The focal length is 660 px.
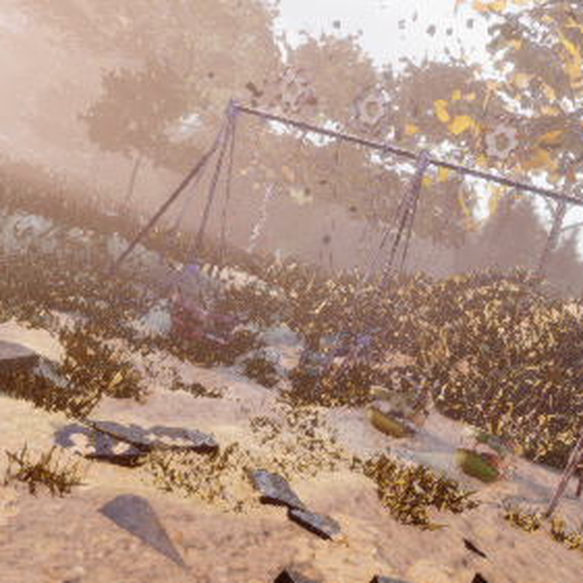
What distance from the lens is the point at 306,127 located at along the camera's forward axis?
715 inches

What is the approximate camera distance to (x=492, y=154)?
1503cm

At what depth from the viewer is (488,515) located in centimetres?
1087

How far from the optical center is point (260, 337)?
73.9 ft

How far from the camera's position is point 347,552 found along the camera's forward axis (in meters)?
7.84

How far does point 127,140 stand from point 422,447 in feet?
105

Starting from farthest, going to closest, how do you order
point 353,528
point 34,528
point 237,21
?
point 237,21, point 353,528, point 34,528

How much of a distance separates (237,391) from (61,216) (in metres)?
15.6

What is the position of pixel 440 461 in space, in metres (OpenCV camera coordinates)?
(3.29, 3.76, 13.96)

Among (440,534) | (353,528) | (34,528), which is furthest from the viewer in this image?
(440,534)

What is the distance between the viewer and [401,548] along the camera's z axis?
27.8ft

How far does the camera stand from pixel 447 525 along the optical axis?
9.21 metres

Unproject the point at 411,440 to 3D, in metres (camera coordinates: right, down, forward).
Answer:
(2.99, 3.72, 15.93)

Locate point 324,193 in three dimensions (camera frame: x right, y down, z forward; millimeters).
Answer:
(3249, -7607, 58916)

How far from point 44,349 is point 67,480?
18.8ft

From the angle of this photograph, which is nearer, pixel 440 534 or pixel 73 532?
pixel 73 532

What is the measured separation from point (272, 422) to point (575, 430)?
976 centimetres

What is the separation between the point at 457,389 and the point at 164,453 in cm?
1137

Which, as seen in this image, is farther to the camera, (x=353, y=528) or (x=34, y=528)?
(x=353, y=528)

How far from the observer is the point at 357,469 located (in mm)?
11384

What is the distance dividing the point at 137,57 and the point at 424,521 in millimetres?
47915

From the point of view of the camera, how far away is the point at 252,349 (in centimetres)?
2037
